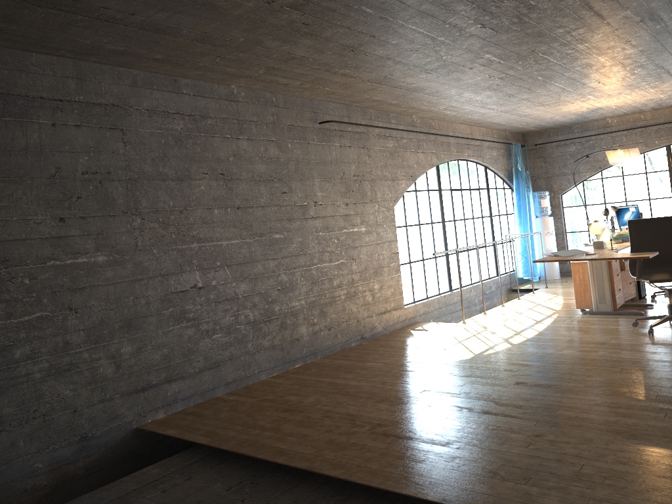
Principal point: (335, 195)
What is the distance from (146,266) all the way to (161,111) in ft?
3.84

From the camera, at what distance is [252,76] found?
475 cm

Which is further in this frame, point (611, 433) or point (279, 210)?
point (279, 210)

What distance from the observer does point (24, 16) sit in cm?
312

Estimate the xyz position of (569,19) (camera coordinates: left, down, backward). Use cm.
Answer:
(-165, -124, -408)

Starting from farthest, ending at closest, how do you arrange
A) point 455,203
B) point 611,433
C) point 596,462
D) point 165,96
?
point 455,203
point 165,96
point 611,433
point 596,462

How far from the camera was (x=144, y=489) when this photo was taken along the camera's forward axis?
123 inches

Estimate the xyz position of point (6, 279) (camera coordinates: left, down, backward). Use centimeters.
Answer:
(195, 49, -342)

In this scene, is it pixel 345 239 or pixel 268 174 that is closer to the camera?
pixel 268 174

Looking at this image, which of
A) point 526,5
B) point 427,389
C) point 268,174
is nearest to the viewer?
point 526,5

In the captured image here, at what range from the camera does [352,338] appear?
5.88 meters

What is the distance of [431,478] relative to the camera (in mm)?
2737

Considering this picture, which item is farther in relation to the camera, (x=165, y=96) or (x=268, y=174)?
(x=268, y=174)

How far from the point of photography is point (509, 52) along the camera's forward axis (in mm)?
4803

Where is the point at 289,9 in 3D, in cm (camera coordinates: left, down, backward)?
(27, -109, -339)

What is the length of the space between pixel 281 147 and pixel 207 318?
1717 mm

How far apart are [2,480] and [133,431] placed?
0.83 metres

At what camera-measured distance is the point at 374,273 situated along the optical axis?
630cm

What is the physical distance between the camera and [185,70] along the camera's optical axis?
4.40 metres

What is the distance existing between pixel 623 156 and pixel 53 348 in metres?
6.75

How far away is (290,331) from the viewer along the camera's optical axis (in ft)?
17.1

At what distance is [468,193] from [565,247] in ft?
90.1

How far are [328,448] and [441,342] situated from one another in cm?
265
